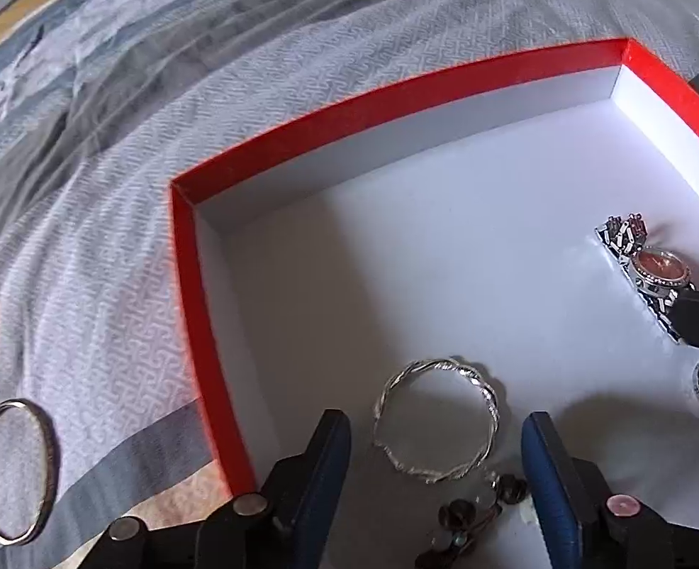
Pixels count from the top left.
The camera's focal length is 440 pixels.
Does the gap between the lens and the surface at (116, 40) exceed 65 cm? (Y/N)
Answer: N
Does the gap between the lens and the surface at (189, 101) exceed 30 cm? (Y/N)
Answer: N
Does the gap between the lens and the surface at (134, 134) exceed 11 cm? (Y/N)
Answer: Y
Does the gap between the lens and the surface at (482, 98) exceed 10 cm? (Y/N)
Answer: Y
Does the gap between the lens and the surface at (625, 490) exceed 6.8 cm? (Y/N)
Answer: Y
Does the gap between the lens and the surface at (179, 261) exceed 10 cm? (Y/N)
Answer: Y
